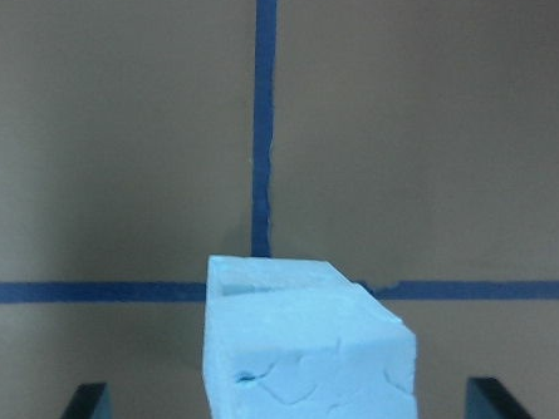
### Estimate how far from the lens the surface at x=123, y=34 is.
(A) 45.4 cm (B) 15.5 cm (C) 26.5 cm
C

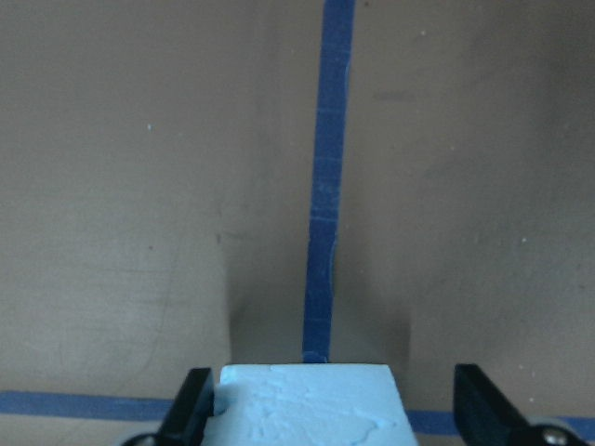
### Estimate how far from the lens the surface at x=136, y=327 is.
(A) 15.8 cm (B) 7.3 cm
A

